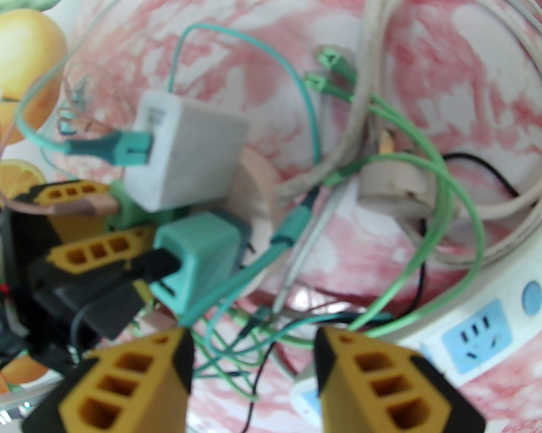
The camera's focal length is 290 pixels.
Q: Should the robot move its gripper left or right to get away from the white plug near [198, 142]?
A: right
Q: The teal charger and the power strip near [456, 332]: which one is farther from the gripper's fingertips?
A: power strip
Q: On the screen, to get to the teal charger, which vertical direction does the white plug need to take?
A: down
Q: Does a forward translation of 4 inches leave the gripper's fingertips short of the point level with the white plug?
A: No
